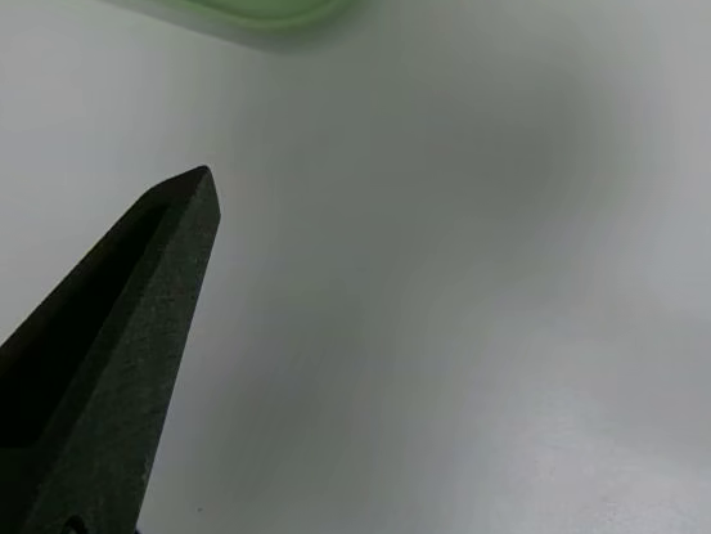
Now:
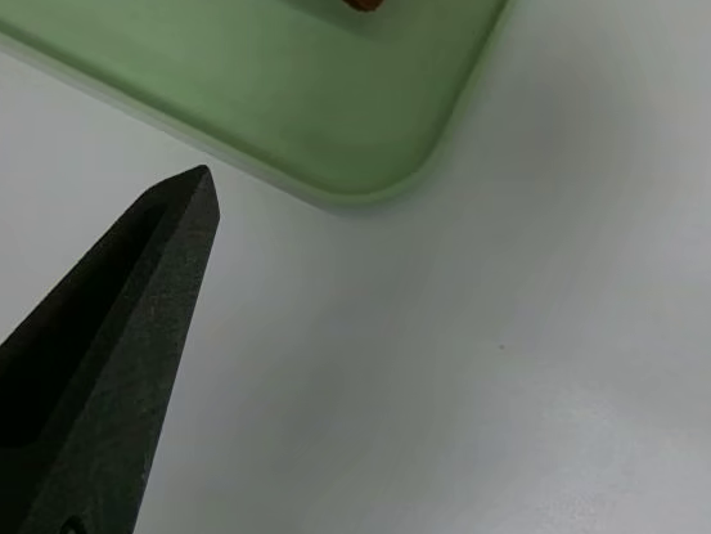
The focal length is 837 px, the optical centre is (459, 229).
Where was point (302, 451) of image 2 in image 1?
[272, 318]
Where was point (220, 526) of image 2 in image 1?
[194, 416]
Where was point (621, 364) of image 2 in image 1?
[615, 167]
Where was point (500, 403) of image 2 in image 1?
[486, 231]
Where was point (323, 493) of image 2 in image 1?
[303, 361]
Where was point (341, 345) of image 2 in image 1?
[297, 194]
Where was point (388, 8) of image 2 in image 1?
out of view
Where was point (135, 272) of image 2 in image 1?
on the gripper
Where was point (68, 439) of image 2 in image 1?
on the gripper
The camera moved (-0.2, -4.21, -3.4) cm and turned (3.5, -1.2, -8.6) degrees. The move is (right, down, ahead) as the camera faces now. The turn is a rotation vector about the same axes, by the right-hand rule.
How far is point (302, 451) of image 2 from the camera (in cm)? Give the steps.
In image 1: (272, 318)
Lens distortion: small
With the camera's turn undone = (272, 318) rotated by (-3.5, 1.2, 8.6) degrees = (274, 342)
Disparity in y = 342 - 451 = -109 px
Pixels from centre = 342 - 229 = 113 px
Depth = (focal length * move down - pixels from centre * move ahead) / disparity = (837 * (-4.21) - 113 * (-3.4)) / (-109) = (-3523.77 - (-384.2)) / (-109) = -3139.57 / (-109) = 28.8 cm
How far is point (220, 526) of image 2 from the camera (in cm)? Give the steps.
In image 1: (194, 416)
Lens distortion: small
With the camera's turn undone = (194, 416) rotated by (-3.5, 1.2, 8.6) degrees = (181, 428)
Disparity in y = 428 - 526 = -98 px
Pixels from centre = 428 - 229 = 199 px
Depth = (focal length * move down - pixels from centre * move ahead) / disparity = (837 * (-4.21) - 199 * (-3.4)) / (-98) = (-3523.77 - (-676.6)) / (-98) = -2847.17 / (-98) = 29.1 cm
